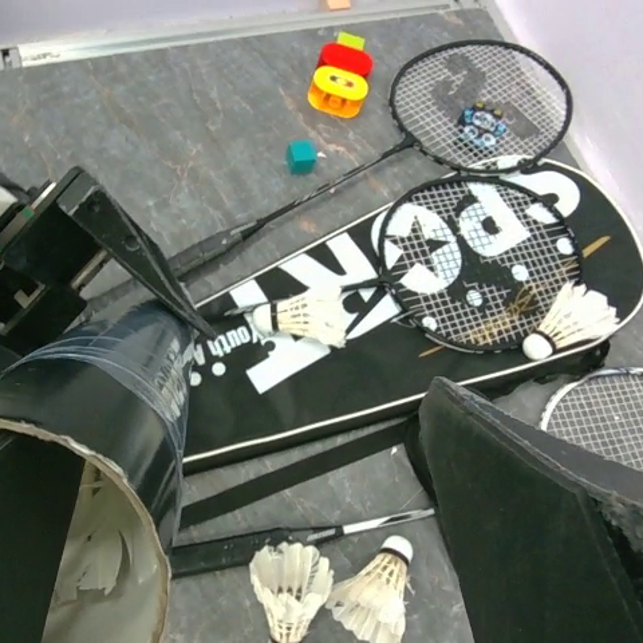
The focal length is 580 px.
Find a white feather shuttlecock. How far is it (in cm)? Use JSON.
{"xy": [290, 569], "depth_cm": 45.9}
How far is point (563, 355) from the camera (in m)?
0.573
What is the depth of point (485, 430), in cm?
10.8
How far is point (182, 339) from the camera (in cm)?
29.5
